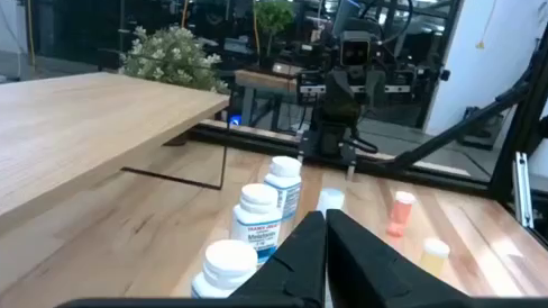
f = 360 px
Relative to the camera, the spot at pixel [451, 91] sits at a depth of 425cm.
Relative to the camera, the spot at pixel [172, 251] sits at a depth of 41cm.
Relative to the camera, the spot at pixel [500, 117] sits at a depth of 79cm.
Relative to the camera, the spot at pixel [10, 193] sits at a depth of 18cm.
